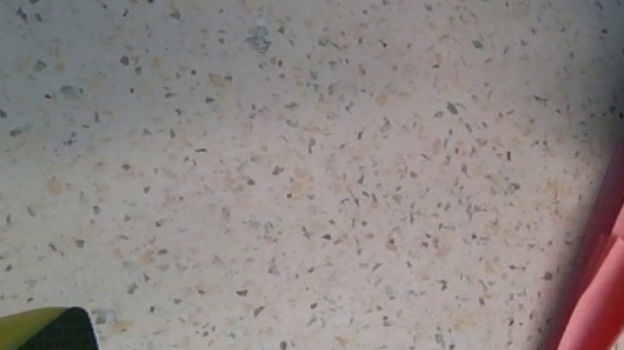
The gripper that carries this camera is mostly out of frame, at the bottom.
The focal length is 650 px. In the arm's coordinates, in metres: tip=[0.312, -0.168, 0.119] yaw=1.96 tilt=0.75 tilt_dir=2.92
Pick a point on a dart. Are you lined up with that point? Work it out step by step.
Dart: at (613, 294)
Going straight down, the gripper lands at: (203, 262)
Error right in the image ≈ 0.155 m
Error up in the image ≈ -0.019 m
Image right, in the arm's axes = (cos(yaw), sin(yaw)) = (cos(1.96), sin(1.96)) = (-0.379, 0.925)
Image up, in the arm's axes = (-sin(yaw), cos(yaw)) = (-0.925, -0.379)
Move = error right * image right + error up * image up = 0.155 * (-0.379, 0.925) + (-0.019) * (-0.925, -0.379) = (-0.041, 0.151) m
Goal = tip + move = (0.312, -0.168) + (-0.041, 0.151) = (0.271, -0.017) m
Length of the move = sqrt((-0.041)^2 + 0.151^2) = 0.156 m
Lined up (within 0.02 m)? 0.156 >= 0.02, so no
